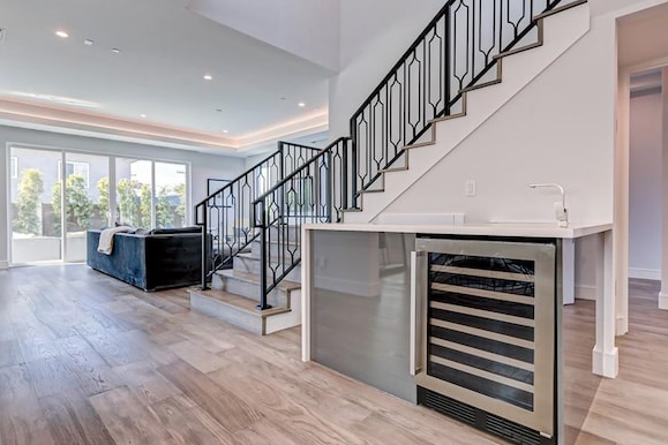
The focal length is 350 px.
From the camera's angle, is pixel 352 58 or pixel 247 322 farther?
pixel 352 58

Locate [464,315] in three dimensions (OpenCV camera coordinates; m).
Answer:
(0.62, 0.44, 1.70)

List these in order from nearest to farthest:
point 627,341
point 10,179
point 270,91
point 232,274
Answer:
point 627,341 < point 232,274 < point 270,91 < point 10,179

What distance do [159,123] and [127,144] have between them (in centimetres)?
109

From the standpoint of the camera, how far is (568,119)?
2494 millimetres

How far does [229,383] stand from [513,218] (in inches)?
92.3

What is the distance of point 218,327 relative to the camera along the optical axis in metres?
3.18

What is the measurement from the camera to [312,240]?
95.9 inches

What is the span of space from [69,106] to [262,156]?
182 inches

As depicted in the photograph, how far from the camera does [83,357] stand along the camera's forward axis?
2.46 meters

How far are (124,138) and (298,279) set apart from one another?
6546 millimetres

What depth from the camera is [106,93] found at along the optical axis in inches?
222

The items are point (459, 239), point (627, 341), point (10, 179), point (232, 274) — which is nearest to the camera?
point (459, 239)

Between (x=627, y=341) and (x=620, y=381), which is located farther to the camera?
(x=627, y=341)

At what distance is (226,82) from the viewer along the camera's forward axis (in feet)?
17.0

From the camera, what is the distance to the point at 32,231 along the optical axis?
6.99 metres

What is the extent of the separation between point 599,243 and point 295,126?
652 centimetres

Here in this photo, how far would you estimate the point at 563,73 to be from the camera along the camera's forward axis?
2.50 meters

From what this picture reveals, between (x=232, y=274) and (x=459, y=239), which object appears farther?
(x=232, y=274)

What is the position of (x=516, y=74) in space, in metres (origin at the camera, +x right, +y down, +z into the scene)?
(1.36, -1.11, 2.66)

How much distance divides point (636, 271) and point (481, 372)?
223 inches

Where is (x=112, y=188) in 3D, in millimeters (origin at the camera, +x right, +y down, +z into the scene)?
(-5201, -799, 7982)

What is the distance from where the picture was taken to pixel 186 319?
3418mm
